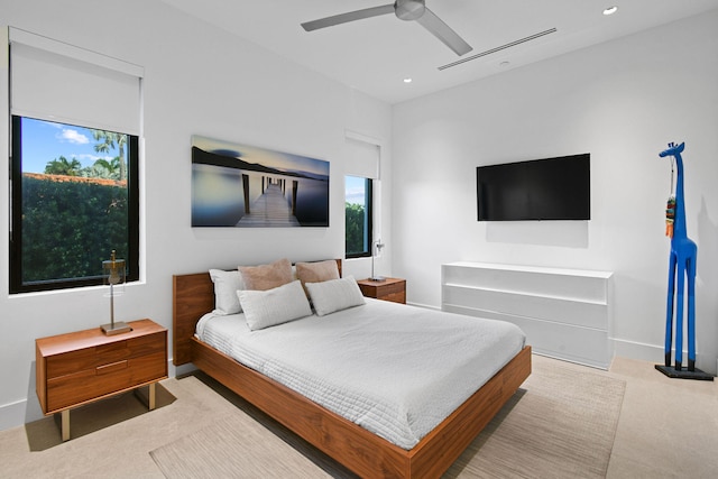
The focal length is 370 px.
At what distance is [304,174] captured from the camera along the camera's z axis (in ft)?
13.3

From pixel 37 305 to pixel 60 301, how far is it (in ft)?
0.38

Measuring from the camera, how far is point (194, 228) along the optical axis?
124 inches

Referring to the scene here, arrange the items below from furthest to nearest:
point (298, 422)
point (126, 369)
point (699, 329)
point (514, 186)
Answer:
point (514, 186) > point (699, 329) > point (126, 369) > point (298, 422)

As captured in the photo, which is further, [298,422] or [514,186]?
[514,186]

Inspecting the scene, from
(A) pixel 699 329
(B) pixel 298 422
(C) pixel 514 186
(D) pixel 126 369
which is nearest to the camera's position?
(B) pixel 298 422

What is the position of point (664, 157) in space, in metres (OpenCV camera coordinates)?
(2.76, -0.74, 3.30)

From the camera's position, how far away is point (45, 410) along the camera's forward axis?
6.77ft

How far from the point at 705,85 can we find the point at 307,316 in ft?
12.9

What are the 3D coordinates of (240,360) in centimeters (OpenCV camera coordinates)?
(-81, 83, 250)

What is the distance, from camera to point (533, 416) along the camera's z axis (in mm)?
2432

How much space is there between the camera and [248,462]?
1.96m

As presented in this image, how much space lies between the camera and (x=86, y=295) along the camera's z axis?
2.60m

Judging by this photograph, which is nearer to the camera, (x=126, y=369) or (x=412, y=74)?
(x=126, y=369)

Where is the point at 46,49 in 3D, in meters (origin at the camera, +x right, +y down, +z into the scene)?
(-2.06, -1.25, 2.41)

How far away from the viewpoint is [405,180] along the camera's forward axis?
5266 millimetres

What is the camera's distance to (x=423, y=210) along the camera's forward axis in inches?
199

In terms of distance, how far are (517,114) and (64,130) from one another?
14.0 feet

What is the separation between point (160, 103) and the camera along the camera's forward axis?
294cm

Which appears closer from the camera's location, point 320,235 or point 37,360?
point 37,360

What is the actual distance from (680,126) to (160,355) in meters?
4.63

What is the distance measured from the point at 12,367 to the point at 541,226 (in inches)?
183

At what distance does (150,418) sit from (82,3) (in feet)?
9.43
